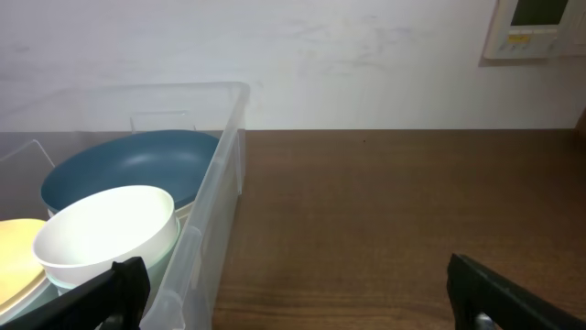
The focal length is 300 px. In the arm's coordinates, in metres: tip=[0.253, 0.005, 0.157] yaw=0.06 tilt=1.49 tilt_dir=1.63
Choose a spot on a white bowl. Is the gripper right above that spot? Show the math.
White bowl: pixel (116, 225)
Spot straight below the gripper: below the image
Error right in the image ≈ -0.123 m
Error up in the image ≈ 0.092 m
Image right, in the arm's axes = (cos(yaw), sin(yaw)) = (cos(0.06), sin(0.06)) = (0.998, 0.060)
Image up, in the arm's axes = (-sin(yaw), cos(yaw)) = (-0.060, 0.998)
Move = error right × image right + error up × image up = -0.123 × (0.998, 0.060) + 0.092 × (-0.060, 0.998) = (-0.128, 0.084) m
Goal = tip + move = (0.253, 0.005) + (-0.128, 0.084) = (0.125, 0.089) m
Distance to move = √((-0.128)² + 0.084²) = 0.153 m
Lined up (within 0.02 m)? 0.153 ≥ 0.02, so no
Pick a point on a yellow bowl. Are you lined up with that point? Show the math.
Yellow bowl: pixel (21, 269)
Spot straight below the gripper: below the image
Error right in the image ≈ -0.209 m
Error up in the image ≈ 0.091 m
Image right, in the arm's axes = (cos(yaw), sin(yaw)) = (cos(0.06), sin(0.06)) = (0.998, 0.060)
Image up, in the arm's axes = (-sin(yaw), cos(yaw)) = (-0.060, 0.998)
Move = error right × image right + error up × image up = -0.209 × (0.998, 0.060) + 0.091 × (-0.060, 0.998) = (-0.214, 0.078) m
Goal = tip + move = (0.253, 0.005) + (-0.214, 0.078) = (0.039, 0.083) m
Distance to move = √((-0.214)² + 0.078²) = 0.228 m
Lined up (within 0.02 m)? 0.228 ≥ 0.02, so no
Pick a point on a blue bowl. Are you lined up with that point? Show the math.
Blue bowl: pixel (159, 159)
Spot straight below the gripper: below the image
Error right in the image ≈ -0.194 m
Error up in the image ≈ 0.311 m
Image right, in the arm's axes = (cos(yaw), sin(yaw)) = (cos(0.06), sin(0.06)) = (0.998, 0.060)
Image up, in the arm's axes = (-sin(yaw), cos(yaw)) = (-0.060, 0.998)
Move = error right × image right + error up × image up = -0.194 × (0.998, 0.060) + 0.311 × (-0.060, 0.998) = (-0.212, 0.299) m
Goal = tip + move = (0.253, 0.005) + (-0.212, 0.299) = (0.041, 0.304) m
Distance to move = √((-0.212)² + 0.299²) = 0.367 m
Lined up (within 0.02 m)? 0.367 ≥ 0.02, so no
